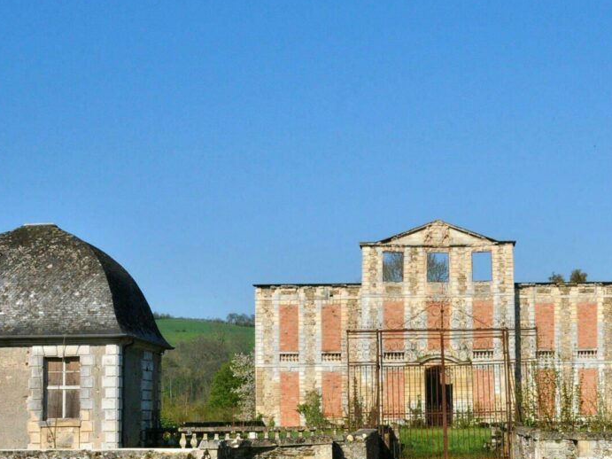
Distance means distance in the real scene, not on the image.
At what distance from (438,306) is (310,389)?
6.46m

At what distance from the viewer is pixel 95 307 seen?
19802mm

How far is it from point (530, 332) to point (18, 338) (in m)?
22.8

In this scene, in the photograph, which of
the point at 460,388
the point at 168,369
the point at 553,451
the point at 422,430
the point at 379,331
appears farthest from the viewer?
the point at 168,369

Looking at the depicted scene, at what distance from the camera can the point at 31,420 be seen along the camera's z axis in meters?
19.4

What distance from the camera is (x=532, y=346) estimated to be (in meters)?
36.2

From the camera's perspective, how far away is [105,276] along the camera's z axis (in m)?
20.3

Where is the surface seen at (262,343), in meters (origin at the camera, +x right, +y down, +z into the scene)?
(-1.77, 4.77, 39.26)

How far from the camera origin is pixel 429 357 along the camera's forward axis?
3536 centimetres

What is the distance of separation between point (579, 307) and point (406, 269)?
7324 millimetres

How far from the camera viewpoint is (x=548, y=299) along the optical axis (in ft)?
122

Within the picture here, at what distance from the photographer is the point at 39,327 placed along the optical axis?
64.6 feet

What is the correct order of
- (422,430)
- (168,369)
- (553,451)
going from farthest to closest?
(168,369)
(422,430)
(553,451)

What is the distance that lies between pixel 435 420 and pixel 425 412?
10730 millimetres

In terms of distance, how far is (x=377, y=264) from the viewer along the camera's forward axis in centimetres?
3788

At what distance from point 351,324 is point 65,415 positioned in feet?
66.4

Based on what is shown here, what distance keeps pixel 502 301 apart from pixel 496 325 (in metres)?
1.06

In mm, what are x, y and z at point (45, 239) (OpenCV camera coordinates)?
(-5699, 265, 21784)

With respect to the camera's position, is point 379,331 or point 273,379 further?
point 273,379

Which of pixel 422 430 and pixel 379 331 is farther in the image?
pixel 422 430

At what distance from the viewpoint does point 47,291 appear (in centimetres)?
2034

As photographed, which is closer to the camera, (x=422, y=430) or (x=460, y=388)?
(x=422, y=430)

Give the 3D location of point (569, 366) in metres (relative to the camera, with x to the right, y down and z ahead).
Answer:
(10.61, 5.51, 36.31)
